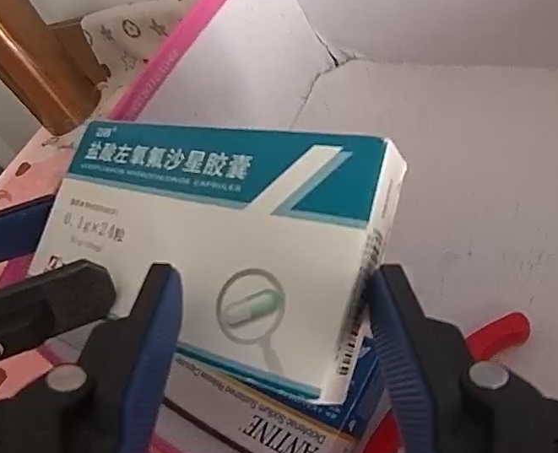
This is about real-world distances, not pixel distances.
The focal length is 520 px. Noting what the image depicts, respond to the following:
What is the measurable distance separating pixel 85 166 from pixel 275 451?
0.126m

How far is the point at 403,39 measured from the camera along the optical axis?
284 mm

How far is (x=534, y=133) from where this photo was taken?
9.18 inches

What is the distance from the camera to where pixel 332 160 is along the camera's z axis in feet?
0.421

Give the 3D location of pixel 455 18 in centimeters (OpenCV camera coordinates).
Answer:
(9.6, -10.9, 25.1)

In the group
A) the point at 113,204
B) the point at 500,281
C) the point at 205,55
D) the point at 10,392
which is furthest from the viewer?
the point at 10,392

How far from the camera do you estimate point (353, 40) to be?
305mm

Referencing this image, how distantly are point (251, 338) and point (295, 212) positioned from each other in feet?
0.107

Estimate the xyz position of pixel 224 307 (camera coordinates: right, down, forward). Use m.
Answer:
(-0.014, 0.020, 0.128)

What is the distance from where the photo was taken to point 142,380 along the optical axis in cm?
8.5

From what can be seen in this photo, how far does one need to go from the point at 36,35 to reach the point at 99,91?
3.57 inches

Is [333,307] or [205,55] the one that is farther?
[205,55]

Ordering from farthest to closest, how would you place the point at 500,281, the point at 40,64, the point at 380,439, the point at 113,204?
the point at 40,64, the point at 500,281, the point at 380,439, the point at 113,204

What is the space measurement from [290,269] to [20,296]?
0.233 ft

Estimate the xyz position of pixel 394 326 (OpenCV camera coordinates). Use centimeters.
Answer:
(2.2, 2.0, 9.9)

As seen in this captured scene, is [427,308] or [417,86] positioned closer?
[427,308]

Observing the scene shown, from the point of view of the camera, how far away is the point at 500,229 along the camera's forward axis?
218 mm

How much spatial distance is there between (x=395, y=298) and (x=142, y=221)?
0.263 feet

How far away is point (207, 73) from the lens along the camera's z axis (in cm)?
25.4

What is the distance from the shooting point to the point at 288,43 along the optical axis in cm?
29.9

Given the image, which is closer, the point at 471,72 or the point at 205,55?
the point at 205,55

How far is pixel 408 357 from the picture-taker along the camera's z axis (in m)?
0.090

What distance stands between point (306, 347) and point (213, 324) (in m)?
0.026
